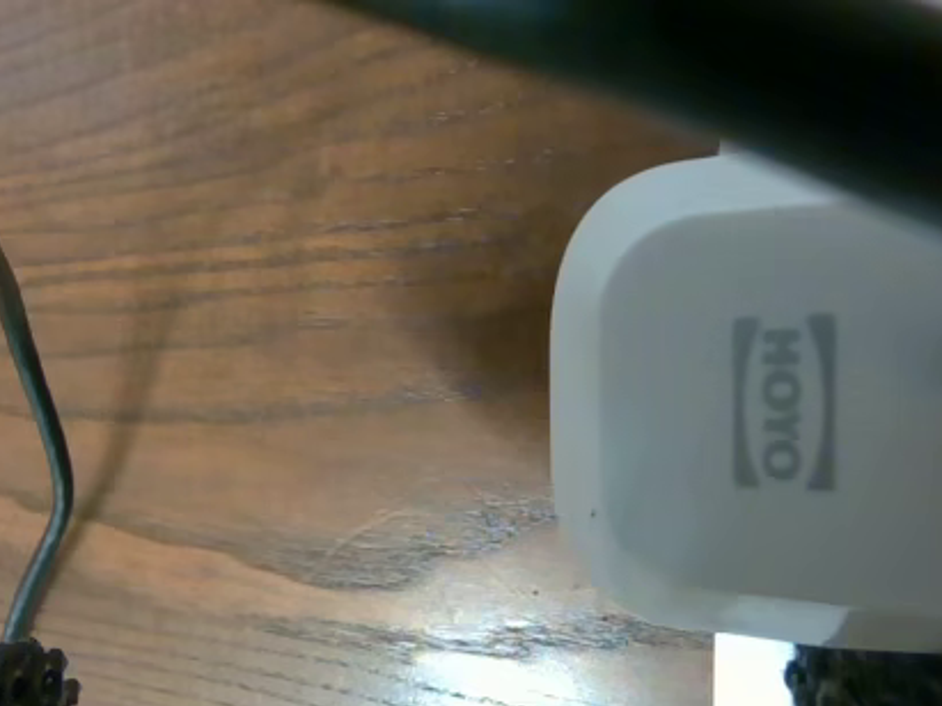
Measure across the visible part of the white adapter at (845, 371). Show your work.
True size ~ 4.2 cm
Edges: (845, 198), (845, 645)
Apparent size = 645 - 198 = 447 px
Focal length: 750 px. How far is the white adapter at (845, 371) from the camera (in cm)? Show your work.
Depth = focal length * true size / apparent size = 750 * 4.2 / 447 = 7.0 cm
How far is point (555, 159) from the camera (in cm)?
13.5
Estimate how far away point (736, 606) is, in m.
0.074
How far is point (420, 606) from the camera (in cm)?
15.4
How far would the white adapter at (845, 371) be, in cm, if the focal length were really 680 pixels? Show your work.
Depth = focal length * true size / apparent size = 680 * 4.2 / 447 = 6.4 cm
